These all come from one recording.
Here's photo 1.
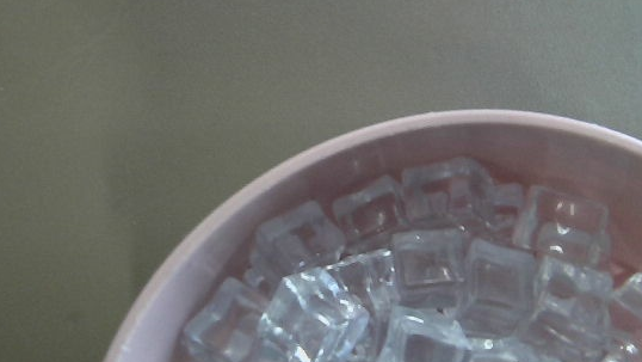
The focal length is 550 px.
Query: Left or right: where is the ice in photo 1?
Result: right
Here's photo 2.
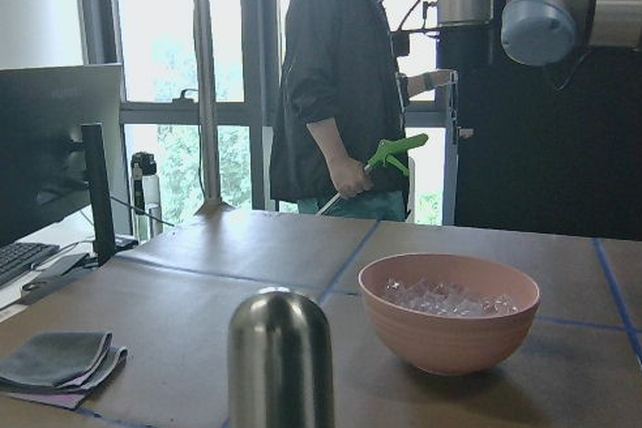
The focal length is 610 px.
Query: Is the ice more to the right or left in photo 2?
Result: right
